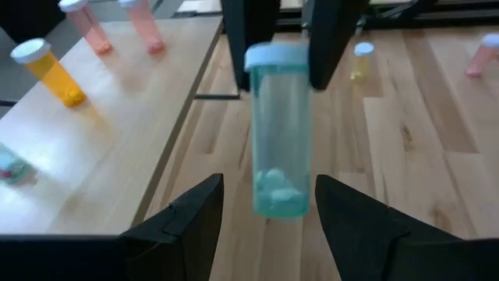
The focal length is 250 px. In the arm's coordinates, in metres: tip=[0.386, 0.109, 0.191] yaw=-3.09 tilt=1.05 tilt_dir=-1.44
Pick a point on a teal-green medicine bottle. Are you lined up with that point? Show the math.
Teal-green medicine bottle: pixel (276, 66)
Spot straight below the gripper: (274, 186)
Offset right in the image ≈ 0.006 m
Offset up in the image ≈ 0.026 m
Image right, in the arm's axes = (cos(yaw), sin(yaw)) = (cos(-3.09), sin(-3.09)) = (-0.999, -0.052)
Image up, in the arm's axes = (-sin(yaw), cos(yaw)) = (0.052, -0.999)
Move = offset right × image right + offset up × image up = 0.006 × (-0.999, -0.052) + 0.026 × (0.052, -0.999) = (-0.005, -0.026) m
New position = tip + move = (0.386, 0.109) + (-0.005, -0.026) = (0.381, 0.083) m
Distance to move = √((-0.005)² + (-0.026)²) = 0.026 m
Lined up (within 0.02 m)? 0.026 ≥ 0.02, so no
